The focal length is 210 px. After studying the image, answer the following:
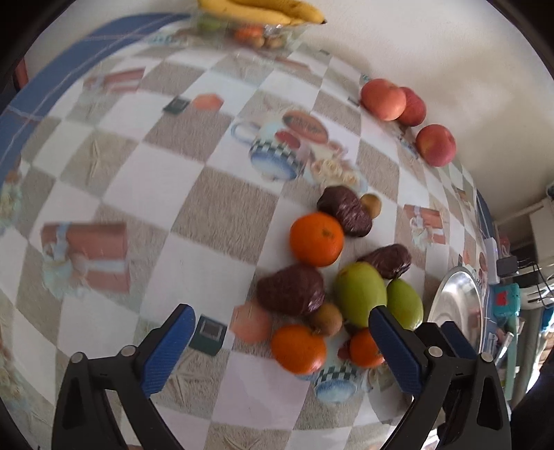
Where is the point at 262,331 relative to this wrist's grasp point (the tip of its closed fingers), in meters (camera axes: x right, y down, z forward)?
(-0.012, 0.025, 0.007)

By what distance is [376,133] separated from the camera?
0.238 meters

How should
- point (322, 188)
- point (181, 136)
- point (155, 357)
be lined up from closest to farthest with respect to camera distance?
point (155, 357)
point (181, 136)
point (322, 188)

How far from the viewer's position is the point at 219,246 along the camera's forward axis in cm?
14.3

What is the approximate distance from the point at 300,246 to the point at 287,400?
0.383 feet

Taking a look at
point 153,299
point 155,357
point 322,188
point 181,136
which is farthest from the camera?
point 322,188

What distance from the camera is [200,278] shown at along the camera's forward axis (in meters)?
0.133

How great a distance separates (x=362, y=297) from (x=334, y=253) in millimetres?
37

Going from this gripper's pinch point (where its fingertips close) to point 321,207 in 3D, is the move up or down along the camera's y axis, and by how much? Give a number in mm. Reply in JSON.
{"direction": "up", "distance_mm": 63}

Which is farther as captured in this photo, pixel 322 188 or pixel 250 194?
pixel 322 188

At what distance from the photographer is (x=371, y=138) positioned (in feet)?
0.754

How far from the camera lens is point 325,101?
0.221 m

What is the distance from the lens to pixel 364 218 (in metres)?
0.165

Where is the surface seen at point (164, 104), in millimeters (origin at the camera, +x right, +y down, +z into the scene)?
(-112, -135, 150)

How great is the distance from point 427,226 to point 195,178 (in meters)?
0.276

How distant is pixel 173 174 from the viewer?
0.142 metres

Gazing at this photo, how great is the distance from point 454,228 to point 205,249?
1.183ft

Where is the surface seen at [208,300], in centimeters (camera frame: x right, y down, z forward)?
(-4.7, 3.7, 13.1)

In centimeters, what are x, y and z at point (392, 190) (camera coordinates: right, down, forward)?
(13.2, -6.3, 22.1)

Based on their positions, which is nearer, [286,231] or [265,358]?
[265,358]

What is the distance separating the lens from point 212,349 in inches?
4.83

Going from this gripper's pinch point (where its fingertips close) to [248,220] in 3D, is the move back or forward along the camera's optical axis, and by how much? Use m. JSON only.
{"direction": "forward", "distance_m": 0.025}

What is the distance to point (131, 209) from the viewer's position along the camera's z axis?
0.409 ft

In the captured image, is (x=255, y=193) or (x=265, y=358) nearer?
(x=265, y=358)

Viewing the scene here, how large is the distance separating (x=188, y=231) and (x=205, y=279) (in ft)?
0.115

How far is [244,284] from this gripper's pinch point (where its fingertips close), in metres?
0.028

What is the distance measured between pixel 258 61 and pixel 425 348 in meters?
0.332
